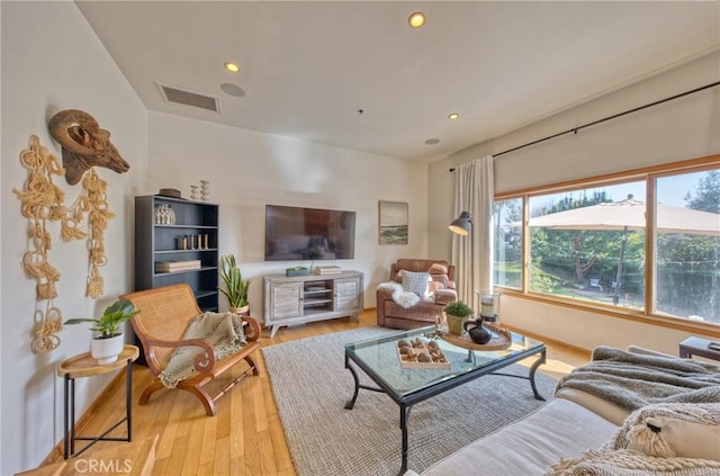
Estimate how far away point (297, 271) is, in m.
3.625
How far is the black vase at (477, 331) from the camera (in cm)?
188.8
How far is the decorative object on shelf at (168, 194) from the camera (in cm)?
261.3
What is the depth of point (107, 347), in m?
1.394
